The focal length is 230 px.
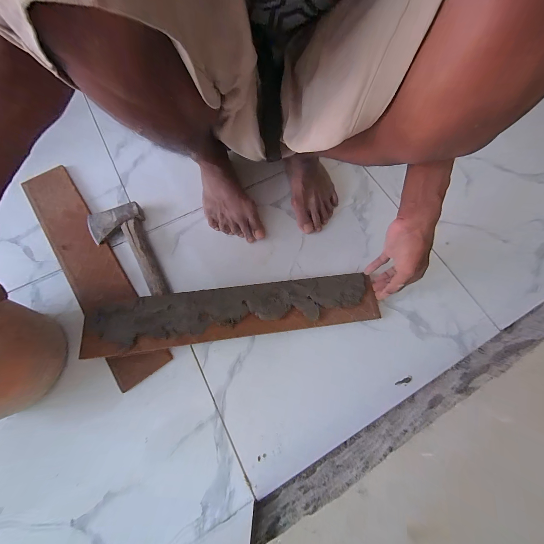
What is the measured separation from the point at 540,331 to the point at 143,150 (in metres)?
0.81

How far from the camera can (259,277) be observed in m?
0.45

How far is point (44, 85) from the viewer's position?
294 millimetres

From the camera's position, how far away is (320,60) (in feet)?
0.67

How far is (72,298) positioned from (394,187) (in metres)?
0.68

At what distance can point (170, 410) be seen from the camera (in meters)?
0.37

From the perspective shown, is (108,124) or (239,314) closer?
(239,314)

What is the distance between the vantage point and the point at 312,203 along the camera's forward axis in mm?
467

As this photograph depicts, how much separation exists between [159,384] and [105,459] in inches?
4.73

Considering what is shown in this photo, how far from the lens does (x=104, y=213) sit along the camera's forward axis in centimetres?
46.3

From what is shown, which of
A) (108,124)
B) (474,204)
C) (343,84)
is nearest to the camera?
(343,84)

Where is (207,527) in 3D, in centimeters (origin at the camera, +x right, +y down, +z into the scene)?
(-9.0, 35.9, 32.3)

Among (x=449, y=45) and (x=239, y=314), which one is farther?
(x=239, y=314)

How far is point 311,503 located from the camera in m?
0.29

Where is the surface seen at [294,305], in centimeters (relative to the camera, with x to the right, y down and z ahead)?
(4.0, 5.8, 39.7)

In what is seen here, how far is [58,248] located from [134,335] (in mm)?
254

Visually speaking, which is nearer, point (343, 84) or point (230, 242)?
point (343, 84)

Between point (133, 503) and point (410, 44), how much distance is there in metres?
0.58

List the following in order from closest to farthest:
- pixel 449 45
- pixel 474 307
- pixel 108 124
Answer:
pixel 449 45 → pixel 474 307 → pixel 108 124

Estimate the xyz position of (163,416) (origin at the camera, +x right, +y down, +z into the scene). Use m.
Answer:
(-0.172, 0.230, 0.365)

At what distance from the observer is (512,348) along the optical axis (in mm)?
353

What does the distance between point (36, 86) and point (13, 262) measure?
12.67 inches

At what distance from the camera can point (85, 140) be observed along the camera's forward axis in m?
0.55
